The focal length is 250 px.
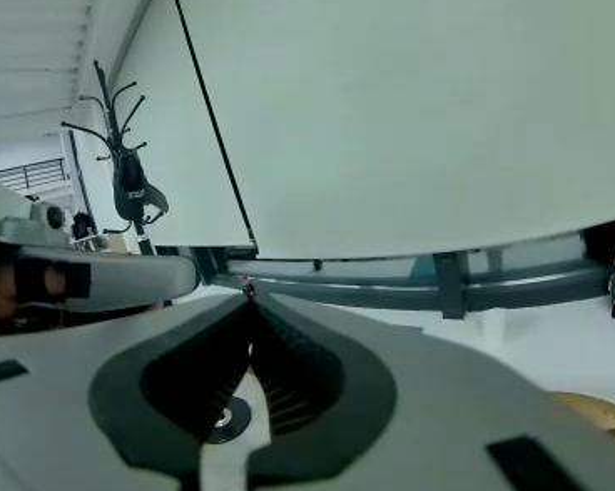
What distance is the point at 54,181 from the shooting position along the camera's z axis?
4.56m

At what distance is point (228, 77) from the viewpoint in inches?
35.62

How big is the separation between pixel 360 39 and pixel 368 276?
1.02 m

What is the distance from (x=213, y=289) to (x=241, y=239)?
2.361ft

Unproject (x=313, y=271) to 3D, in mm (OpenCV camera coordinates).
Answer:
(36, 155, 1558)

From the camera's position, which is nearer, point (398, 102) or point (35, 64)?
point (398, 102)

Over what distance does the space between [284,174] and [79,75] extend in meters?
2.74

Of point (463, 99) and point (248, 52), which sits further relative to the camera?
point (248, 52)

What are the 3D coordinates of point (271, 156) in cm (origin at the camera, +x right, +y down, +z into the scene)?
(-13.9, -35.5, 96.0)

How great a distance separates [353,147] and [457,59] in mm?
389

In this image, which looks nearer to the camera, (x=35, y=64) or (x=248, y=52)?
(x=248, y=52)

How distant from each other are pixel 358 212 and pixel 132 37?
2136mm

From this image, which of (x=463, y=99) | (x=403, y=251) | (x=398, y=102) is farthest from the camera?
(x=403, y=251)

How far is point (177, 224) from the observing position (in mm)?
1724

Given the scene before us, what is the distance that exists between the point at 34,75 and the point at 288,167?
299.8cm

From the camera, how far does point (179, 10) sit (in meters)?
0.86

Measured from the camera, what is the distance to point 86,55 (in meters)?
1.28

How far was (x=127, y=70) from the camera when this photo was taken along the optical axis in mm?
1419

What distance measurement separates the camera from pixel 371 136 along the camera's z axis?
0.71 metres

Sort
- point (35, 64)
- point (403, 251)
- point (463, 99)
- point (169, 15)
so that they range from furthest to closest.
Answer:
point (35, 64)
point (169, 15)
point (403, 251)
point (463, 99)

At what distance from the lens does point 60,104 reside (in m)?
1.93

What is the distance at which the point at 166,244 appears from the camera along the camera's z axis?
2.01 metres

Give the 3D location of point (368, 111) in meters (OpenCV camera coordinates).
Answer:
(0.196, -0.386, 0.683)
